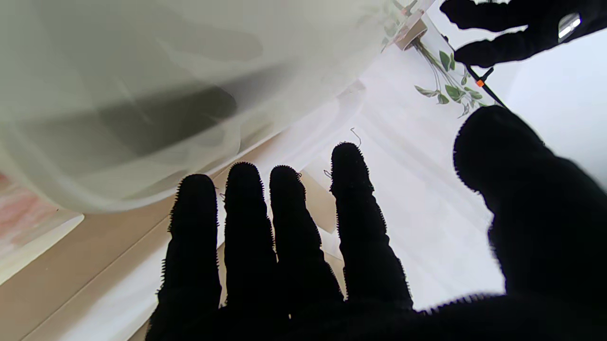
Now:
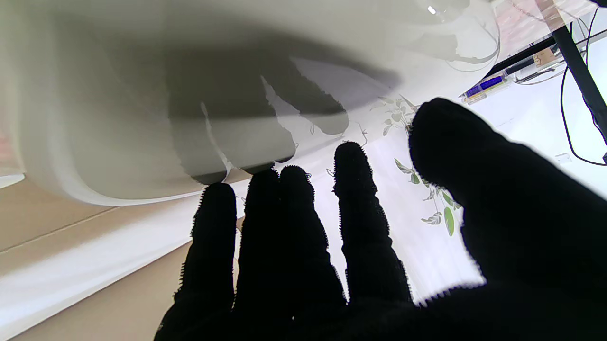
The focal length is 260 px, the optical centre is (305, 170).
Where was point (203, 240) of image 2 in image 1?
moved
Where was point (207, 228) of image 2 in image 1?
moved
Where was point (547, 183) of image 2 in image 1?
on the gripper
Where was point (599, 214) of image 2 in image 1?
on the gripper
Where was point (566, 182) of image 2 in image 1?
on the gripper
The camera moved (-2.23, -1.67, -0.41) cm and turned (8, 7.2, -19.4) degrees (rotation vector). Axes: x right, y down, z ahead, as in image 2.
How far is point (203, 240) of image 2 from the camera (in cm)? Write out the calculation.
In image 1: it moved, so can't triangulate
Estimated depth ≈ 9.8 cm
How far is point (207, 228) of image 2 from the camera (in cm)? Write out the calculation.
In image 1: it moved, so can't triangulate
Estimated depth ≈ 10.1 cm
